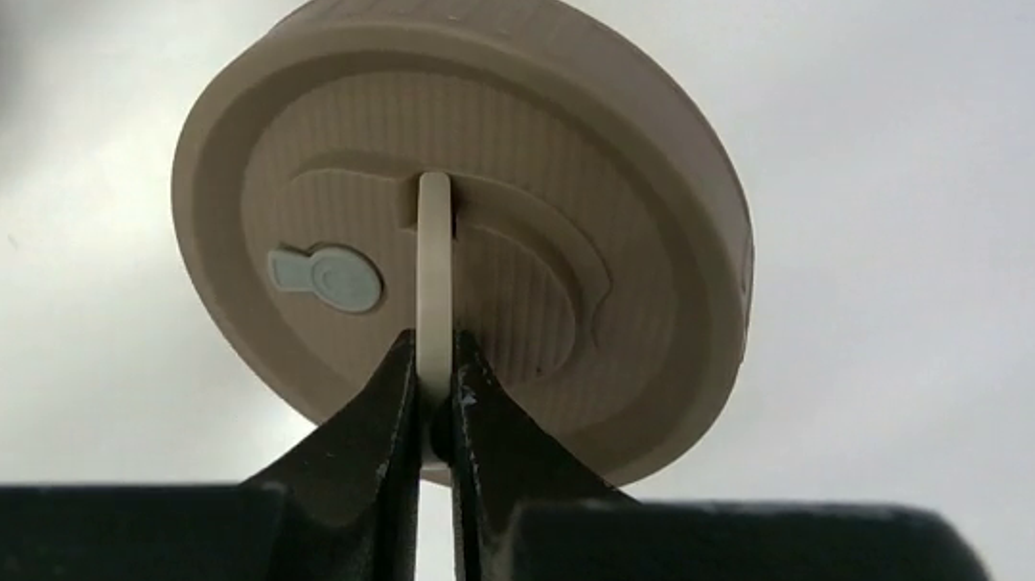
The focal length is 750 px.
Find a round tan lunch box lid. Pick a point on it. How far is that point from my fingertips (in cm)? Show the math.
Where the fingertips would meet: pixel (433, 346), depth ≈ 14.9 cm
Round tan lunch box lid: pixel (602, 252), depth ≈ 13.3 cm
Ahead = object depth − fingertip depth = 13.3 − 14.9 = -1.6 cm
Right of the fingertips ≈ 3.0 cm
Down from the fingertips ≈ -1.9 cm
Straight-line distance = √(ahead² + right² + down²) = √((-1.6)² + 3.0² + (-1.9)²) = 3.9 cm
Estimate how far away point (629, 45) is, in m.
0.124
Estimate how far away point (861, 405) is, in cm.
45.2
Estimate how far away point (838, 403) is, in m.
0.450
